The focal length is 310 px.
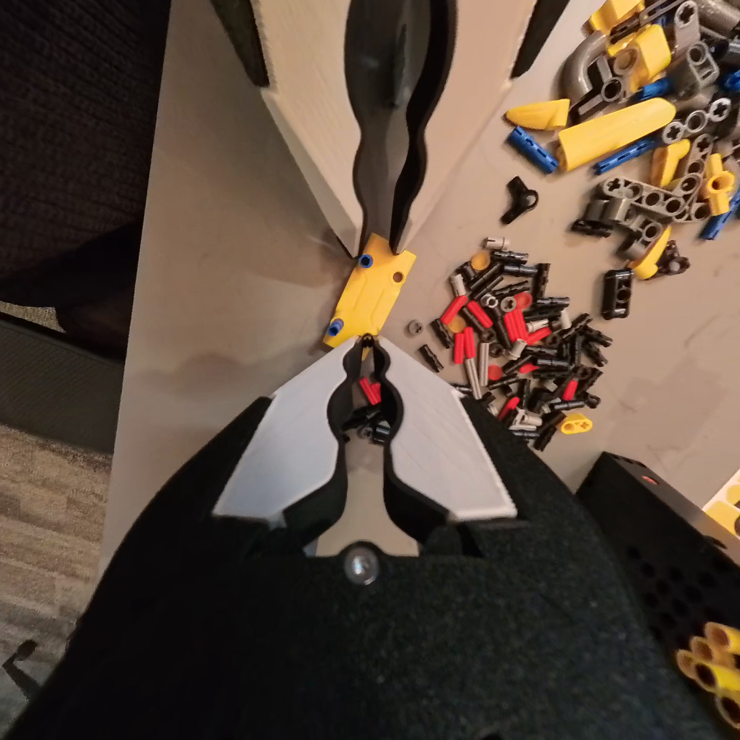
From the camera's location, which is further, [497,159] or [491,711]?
[497,159]

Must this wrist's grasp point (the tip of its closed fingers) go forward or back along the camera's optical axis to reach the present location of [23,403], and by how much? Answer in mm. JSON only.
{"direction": "forward", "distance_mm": 98}

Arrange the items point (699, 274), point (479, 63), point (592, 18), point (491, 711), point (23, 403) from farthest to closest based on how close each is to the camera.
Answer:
point (23, 403) > point (699, 274) > point (592, 18) > point (479, 63) > point (491, 711)

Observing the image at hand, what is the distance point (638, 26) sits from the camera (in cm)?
11.2

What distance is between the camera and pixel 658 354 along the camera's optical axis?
158 mm

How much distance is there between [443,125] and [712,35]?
11.9cm

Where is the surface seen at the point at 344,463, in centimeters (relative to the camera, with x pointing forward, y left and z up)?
(7.7, 0.6, -2.3)

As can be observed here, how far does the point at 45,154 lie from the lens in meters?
0.123

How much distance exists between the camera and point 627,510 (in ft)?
0.507

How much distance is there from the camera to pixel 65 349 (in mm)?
235

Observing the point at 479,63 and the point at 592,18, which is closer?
the point at 479,63

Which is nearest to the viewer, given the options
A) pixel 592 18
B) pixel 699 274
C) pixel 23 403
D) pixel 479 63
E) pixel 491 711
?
pixel 491 711

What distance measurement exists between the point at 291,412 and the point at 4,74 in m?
0.153

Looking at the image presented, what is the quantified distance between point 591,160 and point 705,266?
7.4cm

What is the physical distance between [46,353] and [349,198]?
10.92 inches

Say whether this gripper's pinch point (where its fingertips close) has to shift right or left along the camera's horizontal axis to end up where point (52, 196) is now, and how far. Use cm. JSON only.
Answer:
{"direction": "left", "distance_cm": 13.4}

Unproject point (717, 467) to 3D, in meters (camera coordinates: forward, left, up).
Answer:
(0.178, -0.199, -0.056)

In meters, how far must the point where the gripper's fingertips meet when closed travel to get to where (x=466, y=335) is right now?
0.048

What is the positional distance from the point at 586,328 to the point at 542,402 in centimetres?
4.2

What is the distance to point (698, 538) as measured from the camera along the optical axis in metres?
0.124

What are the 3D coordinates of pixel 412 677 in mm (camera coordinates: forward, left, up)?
(41, -6, -40)

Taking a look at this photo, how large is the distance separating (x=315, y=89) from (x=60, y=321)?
0.278 metres

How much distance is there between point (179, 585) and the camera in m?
0.053

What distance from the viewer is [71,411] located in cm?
25.0

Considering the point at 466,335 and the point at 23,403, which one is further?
the point at 23,403

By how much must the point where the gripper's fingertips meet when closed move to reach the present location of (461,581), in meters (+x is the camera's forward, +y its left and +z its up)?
(-0.102, -0.015, -0.049)

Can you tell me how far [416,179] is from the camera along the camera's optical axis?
101mm
